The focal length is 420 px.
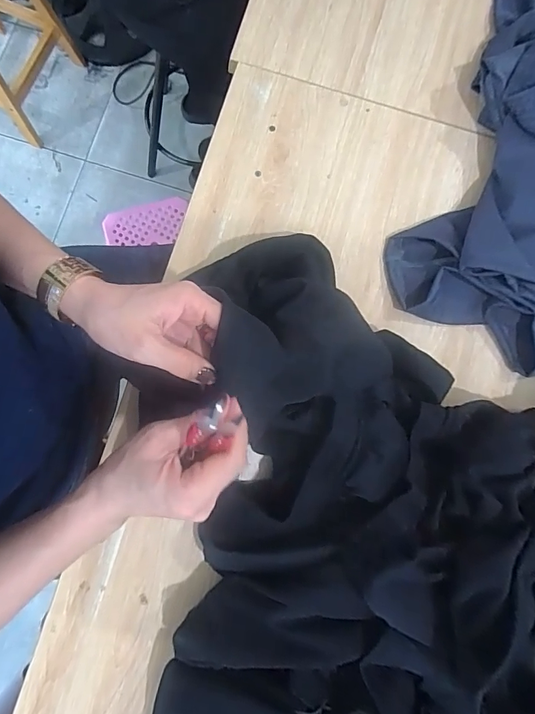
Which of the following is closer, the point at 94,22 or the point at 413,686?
the point at 413,686

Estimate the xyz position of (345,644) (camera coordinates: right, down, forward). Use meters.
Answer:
(0.060, 0.245, 0.423)

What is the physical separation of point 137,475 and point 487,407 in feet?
1.313

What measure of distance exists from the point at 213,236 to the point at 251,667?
0.441 meters

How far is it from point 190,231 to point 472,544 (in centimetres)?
42.2

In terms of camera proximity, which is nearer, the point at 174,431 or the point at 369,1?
the point at 174,431

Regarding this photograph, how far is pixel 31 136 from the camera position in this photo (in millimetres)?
1138

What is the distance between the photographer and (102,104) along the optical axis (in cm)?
120.3

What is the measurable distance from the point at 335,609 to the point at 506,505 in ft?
0.583

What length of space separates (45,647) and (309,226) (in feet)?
1.827

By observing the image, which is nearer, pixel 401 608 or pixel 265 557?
pixel 401 608

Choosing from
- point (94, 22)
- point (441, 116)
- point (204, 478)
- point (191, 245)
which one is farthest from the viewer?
point (94, 22)

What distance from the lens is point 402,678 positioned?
44.0cm

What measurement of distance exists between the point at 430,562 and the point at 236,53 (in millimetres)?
608

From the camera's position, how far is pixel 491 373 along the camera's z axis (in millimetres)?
563

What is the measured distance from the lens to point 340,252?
1.767ft

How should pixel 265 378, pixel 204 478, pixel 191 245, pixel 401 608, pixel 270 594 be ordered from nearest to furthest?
pixel 204 478 < pixel 265 378 < pixel 401 608 < pixel 270 594 < pixel 191 245

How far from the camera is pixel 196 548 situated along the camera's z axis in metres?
0.497

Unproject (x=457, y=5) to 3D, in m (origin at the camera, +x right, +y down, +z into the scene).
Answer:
(0.259, -0.493, 0.572)

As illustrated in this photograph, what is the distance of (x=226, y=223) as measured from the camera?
0.511 meters

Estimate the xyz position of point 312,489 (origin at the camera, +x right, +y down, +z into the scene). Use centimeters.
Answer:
(3.7, 12.6, 45.6)

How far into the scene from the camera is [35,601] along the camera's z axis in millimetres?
1180

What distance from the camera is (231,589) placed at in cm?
45.0
